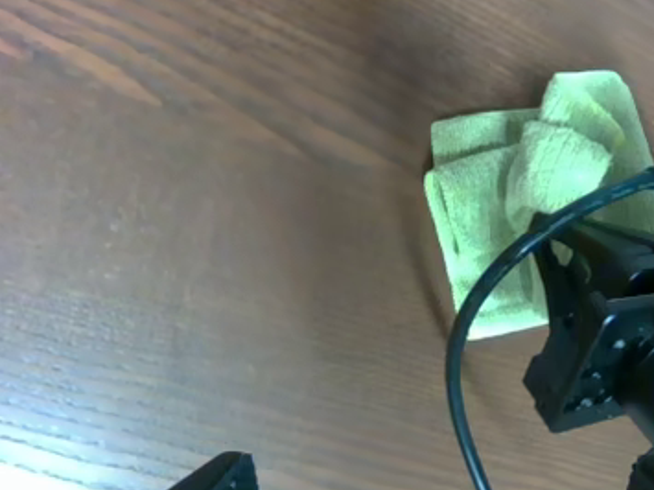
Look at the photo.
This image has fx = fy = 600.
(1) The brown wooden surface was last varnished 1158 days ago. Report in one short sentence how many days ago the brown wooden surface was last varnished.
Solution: The brown wooden surface was last varnished 1158 days ago.
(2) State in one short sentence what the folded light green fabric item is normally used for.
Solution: It is normally used for wiping and cleaning surfaces.
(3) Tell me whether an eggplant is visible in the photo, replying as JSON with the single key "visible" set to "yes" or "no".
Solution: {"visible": "no"}
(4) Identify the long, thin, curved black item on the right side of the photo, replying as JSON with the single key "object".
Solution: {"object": "cable"}
(5) Can you see whether pixel (x=6, y=113) or pixel (x=649, y=398) is farther from the camera?
Solution: pixel (x=6, y=113)
(6) Compute the depth of the cloth at (x=533, y=172) in camera coordinates. Report lengths in cm. Digits only.
Solution: 29
